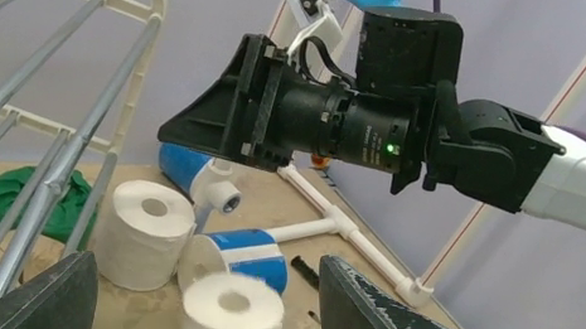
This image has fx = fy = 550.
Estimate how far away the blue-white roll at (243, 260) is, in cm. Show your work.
True size: about 13.8 cm
Edge pixels: (181, 259), (285, 261)
Size in the image = sqrt((285 - 181)^2 + (261 - 259)^2) = 104 px
Depth = focal length * true size / size in the image = 550 * 13.8 / 104 = 73.0 cm
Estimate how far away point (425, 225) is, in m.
1.054
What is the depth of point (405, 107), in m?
0.393
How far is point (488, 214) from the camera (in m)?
0.955
